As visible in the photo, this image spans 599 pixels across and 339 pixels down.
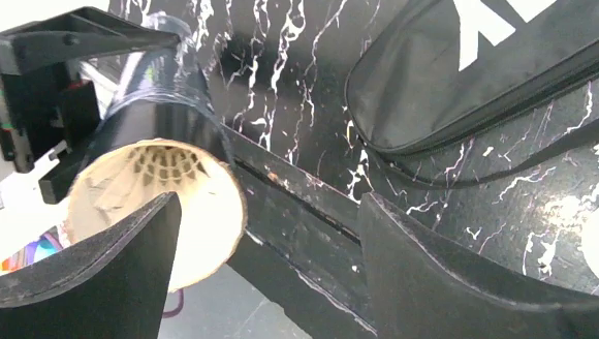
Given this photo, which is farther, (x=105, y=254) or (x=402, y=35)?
(x=402, y=35)

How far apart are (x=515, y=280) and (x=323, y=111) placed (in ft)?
1.030

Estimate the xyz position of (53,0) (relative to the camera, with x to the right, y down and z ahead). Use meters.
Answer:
(-0.378, -0.259, 0.646)

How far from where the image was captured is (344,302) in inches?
16.22

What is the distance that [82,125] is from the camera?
0.907ft

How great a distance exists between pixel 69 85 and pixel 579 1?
305 millimetres

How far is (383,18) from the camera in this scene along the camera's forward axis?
0.335m

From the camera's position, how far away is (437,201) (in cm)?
34.0

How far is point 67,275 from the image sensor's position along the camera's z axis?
0.078 metres

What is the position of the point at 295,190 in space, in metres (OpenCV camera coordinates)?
(-0.004, 0.020, 0.427)

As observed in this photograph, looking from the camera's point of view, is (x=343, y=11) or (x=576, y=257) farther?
(x=343, y=11)

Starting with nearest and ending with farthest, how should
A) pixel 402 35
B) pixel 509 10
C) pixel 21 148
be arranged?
1. pixel 21 148
2. pixel 509 10
3. pixel 402 35

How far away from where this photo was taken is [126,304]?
0.096 metres

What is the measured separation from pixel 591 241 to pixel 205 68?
1.211 feet

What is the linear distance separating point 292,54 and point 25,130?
226 millimetres

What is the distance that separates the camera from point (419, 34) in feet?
0.987

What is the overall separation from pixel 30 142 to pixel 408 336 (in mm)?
242

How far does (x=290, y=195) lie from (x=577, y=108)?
0.245 metres

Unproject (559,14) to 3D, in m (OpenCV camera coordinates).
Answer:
(0.149, -0.089, 0.258)

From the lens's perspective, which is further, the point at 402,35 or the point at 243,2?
the point at 243,2

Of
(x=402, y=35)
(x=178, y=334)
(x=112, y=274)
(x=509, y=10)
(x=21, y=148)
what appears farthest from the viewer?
(x=178, y=334)

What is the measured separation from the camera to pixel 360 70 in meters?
0.355

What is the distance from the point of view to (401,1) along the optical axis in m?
0.323
